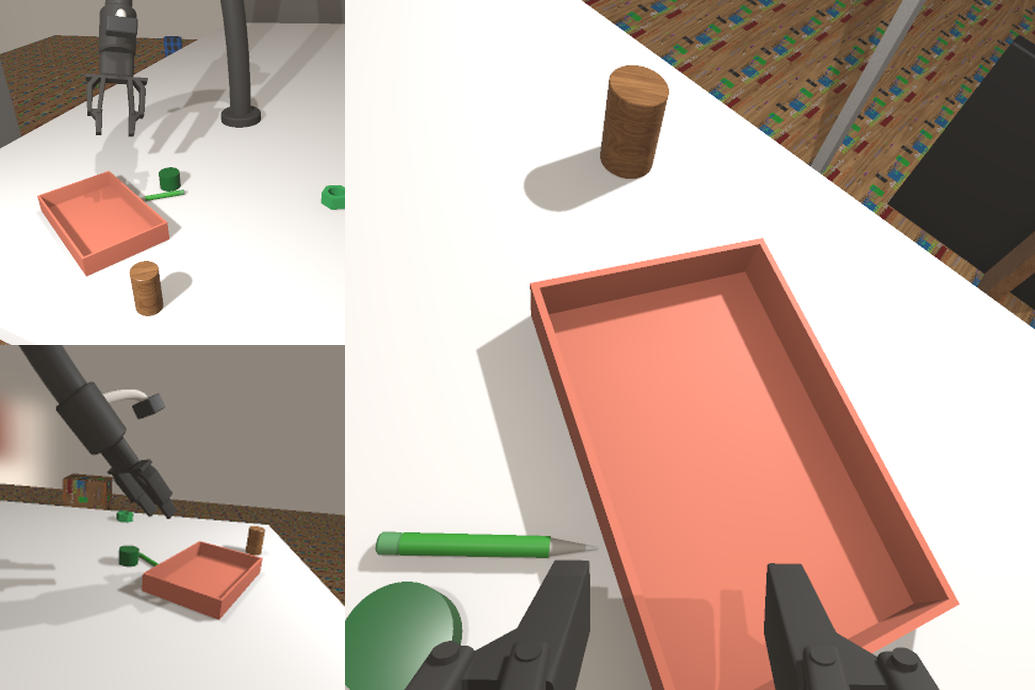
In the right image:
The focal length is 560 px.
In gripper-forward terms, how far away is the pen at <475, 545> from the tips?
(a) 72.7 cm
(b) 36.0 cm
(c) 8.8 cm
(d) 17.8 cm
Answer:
(c) 8.8 cm
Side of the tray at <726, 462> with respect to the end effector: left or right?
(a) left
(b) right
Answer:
(b) right
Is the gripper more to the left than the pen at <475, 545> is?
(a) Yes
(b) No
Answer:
(b) No
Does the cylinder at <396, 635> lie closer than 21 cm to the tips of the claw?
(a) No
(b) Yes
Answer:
(b) Yes
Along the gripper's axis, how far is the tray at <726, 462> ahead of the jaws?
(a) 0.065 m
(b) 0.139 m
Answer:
(b) 0.139 m
